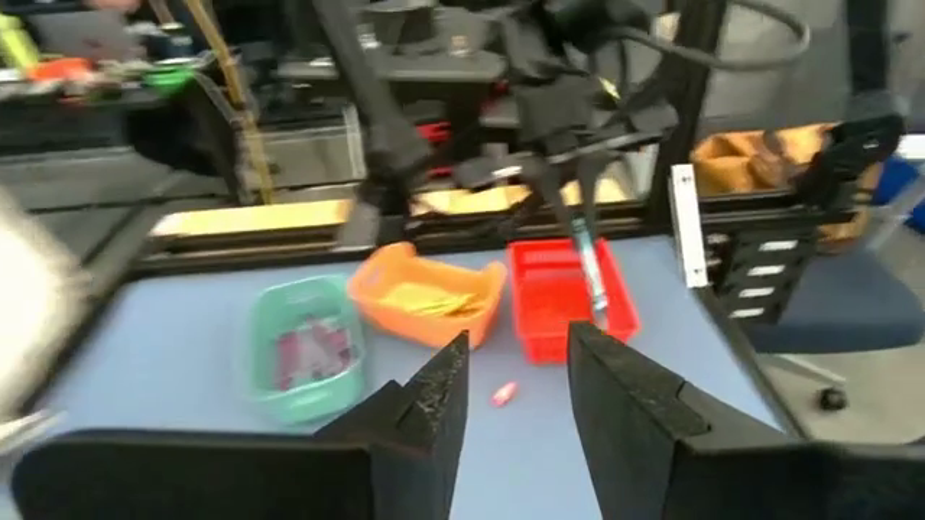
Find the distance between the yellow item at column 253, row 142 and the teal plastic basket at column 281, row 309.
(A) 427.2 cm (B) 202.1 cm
(B)
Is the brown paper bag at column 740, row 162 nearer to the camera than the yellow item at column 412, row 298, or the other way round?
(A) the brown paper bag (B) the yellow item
(B)
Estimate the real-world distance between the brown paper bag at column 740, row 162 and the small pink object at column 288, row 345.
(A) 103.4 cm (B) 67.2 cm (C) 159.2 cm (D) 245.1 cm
(A)
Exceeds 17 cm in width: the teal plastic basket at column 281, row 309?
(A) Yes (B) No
(B)
